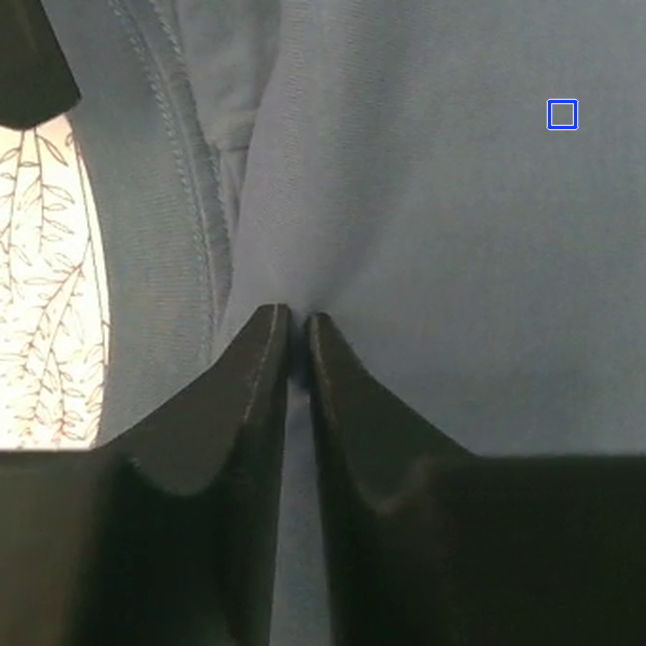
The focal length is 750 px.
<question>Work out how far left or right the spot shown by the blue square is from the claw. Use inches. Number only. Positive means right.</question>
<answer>2.2</answer>
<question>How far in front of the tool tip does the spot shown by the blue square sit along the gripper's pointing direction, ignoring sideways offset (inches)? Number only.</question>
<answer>1.3</answer>
